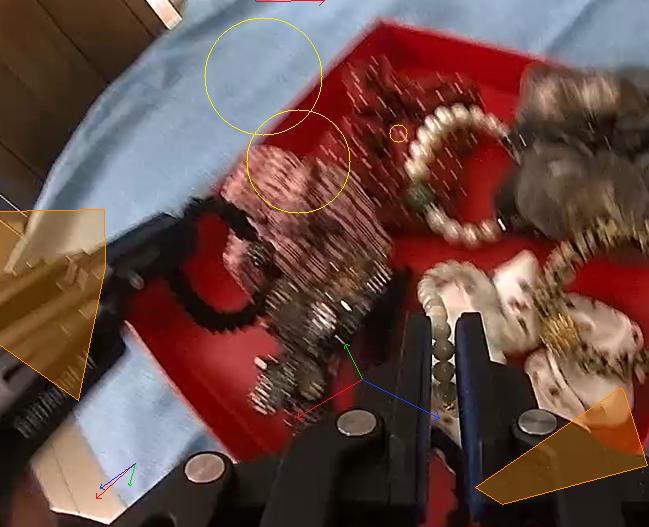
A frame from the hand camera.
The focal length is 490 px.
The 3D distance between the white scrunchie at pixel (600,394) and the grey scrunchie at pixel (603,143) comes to ten centimetres.
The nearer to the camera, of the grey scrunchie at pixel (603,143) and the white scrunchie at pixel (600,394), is the white scrunchie.
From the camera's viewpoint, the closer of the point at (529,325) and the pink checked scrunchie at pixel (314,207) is the point at (529,325).
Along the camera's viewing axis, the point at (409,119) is twenty-three centimetres out.
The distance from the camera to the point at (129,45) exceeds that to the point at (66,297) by sixty-seven centimetres.
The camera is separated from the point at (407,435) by eight centimetres.
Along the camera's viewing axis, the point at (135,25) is eighty centimetres out.
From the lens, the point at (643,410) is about fourteen centimetres away.
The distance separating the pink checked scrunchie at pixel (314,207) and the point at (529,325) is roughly ten centimetres.
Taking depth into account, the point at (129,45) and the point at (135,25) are four centimetres apart.
